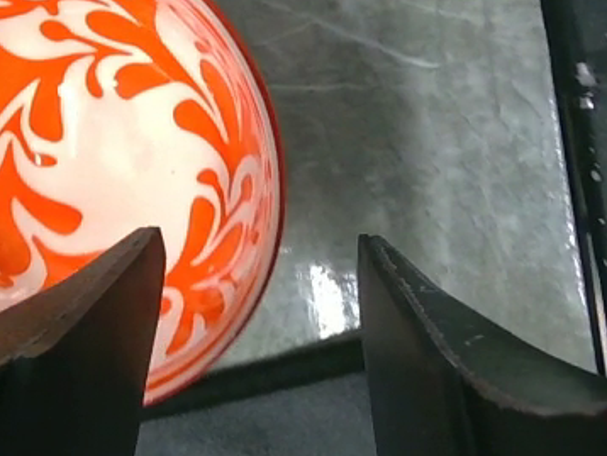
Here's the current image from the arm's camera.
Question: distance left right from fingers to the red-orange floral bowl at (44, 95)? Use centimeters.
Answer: 6.5 to the left

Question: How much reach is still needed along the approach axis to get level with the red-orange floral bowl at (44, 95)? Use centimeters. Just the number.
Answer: 5.6

